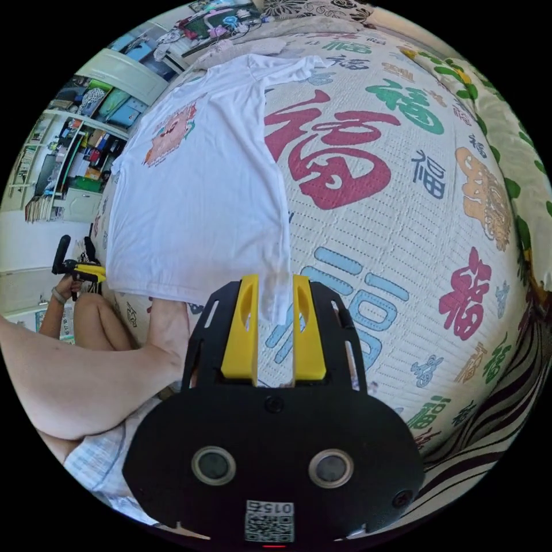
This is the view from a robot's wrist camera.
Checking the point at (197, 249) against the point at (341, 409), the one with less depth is the point at (341, 409).
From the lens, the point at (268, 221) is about 18.2 cm away.
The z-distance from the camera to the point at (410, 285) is 14.2 cm.
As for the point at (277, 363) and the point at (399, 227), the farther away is the point at (277, 363).
